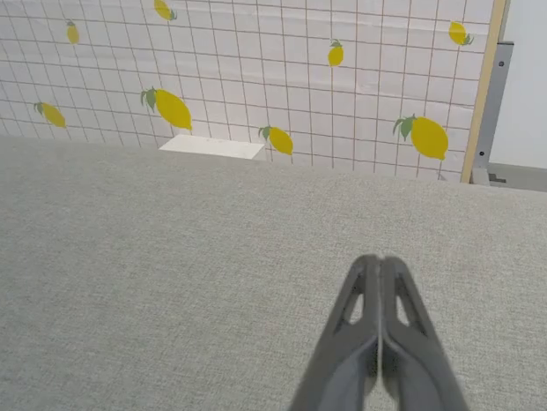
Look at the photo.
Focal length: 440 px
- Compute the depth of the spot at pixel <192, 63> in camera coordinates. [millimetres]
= 1001
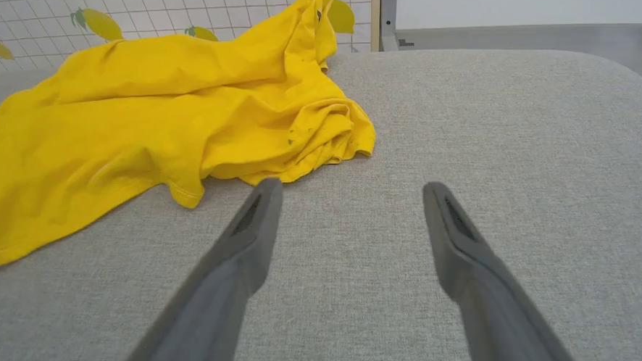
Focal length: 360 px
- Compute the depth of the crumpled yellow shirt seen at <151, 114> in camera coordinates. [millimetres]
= 324
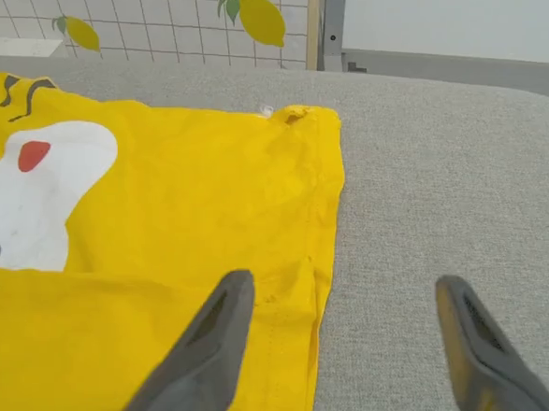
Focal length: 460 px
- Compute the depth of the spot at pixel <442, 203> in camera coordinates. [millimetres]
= 286
